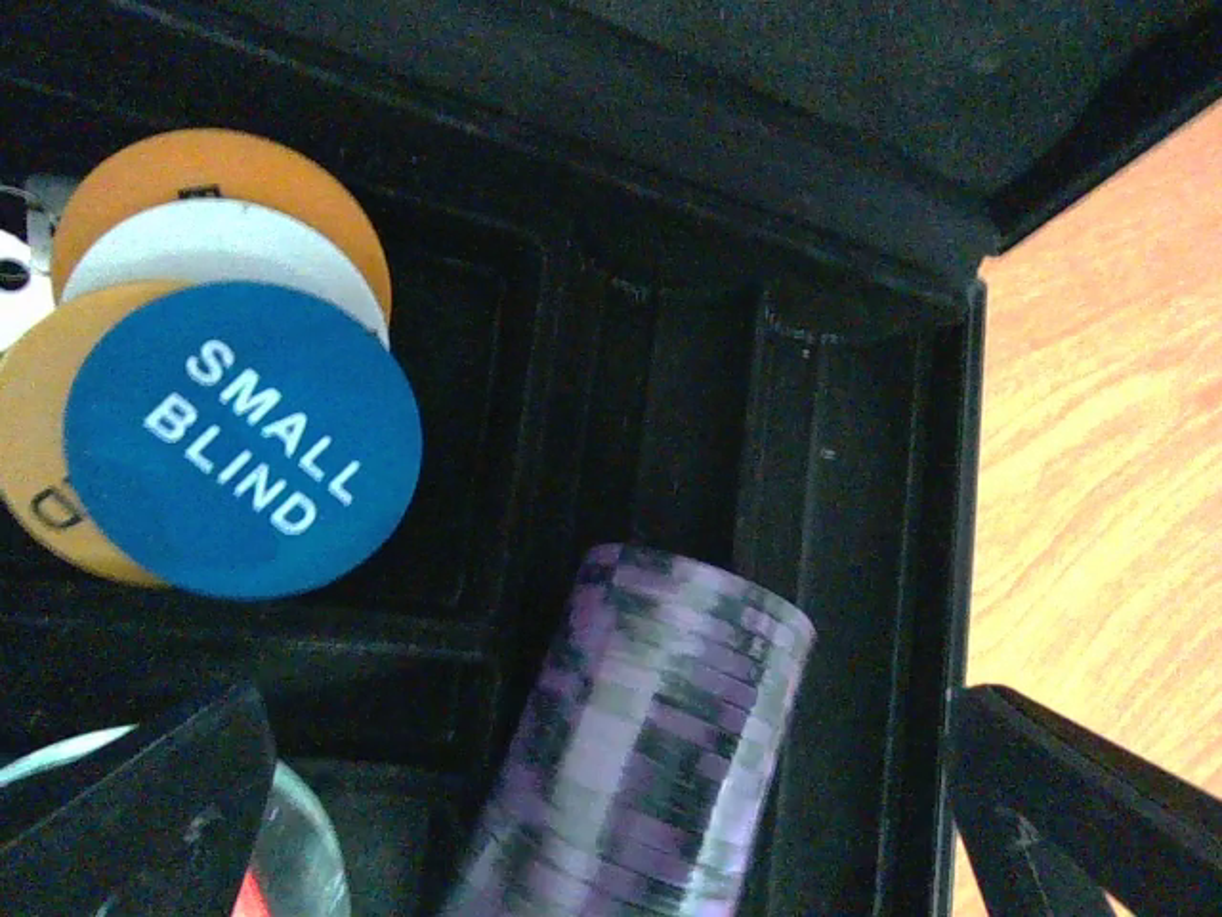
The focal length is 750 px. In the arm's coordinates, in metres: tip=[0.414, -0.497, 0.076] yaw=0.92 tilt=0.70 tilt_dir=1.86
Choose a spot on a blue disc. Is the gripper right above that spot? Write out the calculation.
Blue disc: pixel (243, 425)
Going straight down, the gripper lands at: (538, 695)
Gap right in the image ≈ -0.044 m
Gap up in the image ≈ 0.041 m
Image right, in the arm's axes = (cos(yaw), sin(yaw)) = (cos(0.92), sin(0.92)) = (0.606, 0.796)
Image up, in the arm's axes = (-sin(yaw), cos(yaw)) = (-0.796, 0.606)
Move = gap right × image right + gap up × image up = -0.044 × (0.606, 0.796) + 0.041 × (-0.796, 0.606) = (-0.059, -0.010) m
Goal = tip + move = (0.414, -0.497) + (-0.059, -0.010) = (0.355, -0.507) m
Distance to move = √((-0.059)² + (-0.010)²) = 0.060 m
Lined up (within 0.02 m)? 0.060 ≥ 0.02, so no
